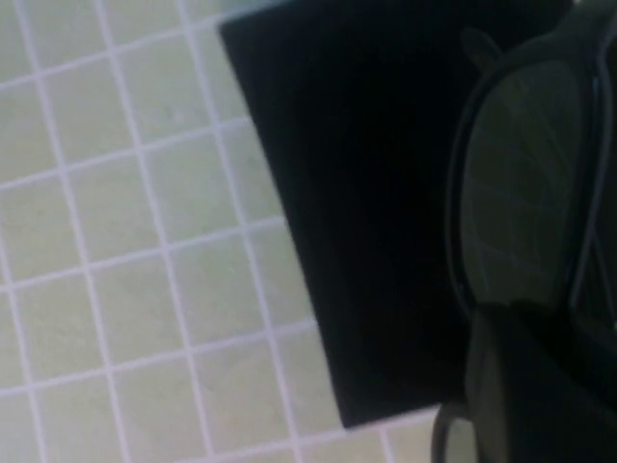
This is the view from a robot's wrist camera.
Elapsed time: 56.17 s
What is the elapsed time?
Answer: 56.17 s
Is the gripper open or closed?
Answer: hard to tell
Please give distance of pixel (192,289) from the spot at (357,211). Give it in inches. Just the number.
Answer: 3.4
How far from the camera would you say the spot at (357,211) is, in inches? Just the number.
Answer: 10.4
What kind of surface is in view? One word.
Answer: tiles
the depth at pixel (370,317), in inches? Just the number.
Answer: 10.4
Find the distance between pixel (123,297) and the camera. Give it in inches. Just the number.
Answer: 11.0
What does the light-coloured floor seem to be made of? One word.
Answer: tile
